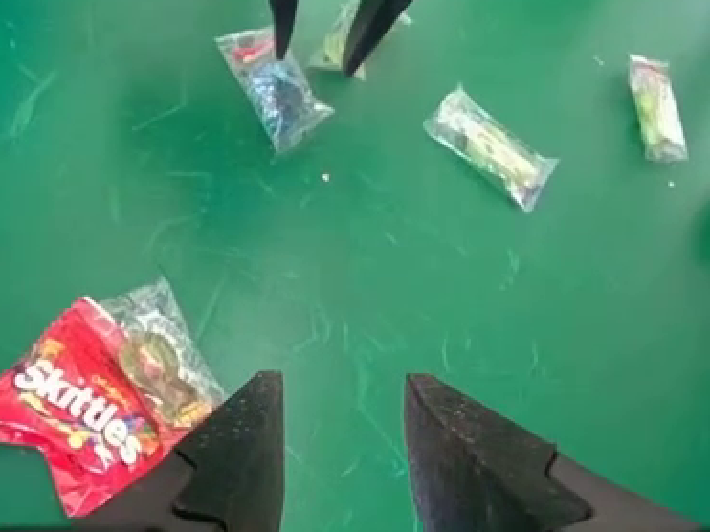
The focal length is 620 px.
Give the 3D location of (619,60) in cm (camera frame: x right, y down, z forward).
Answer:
(17.4, -13.6, 43.6)

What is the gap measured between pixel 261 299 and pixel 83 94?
0.13 meters

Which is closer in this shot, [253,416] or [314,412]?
[253,416]

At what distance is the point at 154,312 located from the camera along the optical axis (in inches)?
10.44

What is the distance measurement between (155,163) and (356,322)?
0.405 feet

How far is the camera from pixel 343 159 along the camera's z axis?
331 millimetres

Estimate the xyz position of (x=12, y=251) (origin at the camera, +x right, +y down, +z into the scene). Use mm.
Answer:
(-148, -6, 254)

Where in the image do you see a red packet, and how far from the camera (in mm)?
(71, 406), 229 mm

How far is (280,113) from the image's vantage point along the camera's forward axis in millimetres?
325

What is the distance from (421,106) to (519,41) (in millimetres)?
94

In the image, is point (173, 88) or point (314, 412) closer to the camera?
point (314, 412)

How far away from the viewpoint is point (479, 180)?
35.9cm

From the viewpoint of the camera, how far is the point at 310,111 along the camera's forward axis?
333 mm

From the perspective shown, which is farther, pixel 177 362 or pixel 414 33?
pixel 414 33

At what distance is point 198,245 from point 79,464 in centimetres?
11.0

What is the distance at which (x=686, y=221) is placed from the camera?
40.9 cm

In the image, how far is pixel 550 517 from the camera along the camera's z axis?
0.202ft

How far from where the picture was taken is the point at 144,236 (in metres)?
0.28
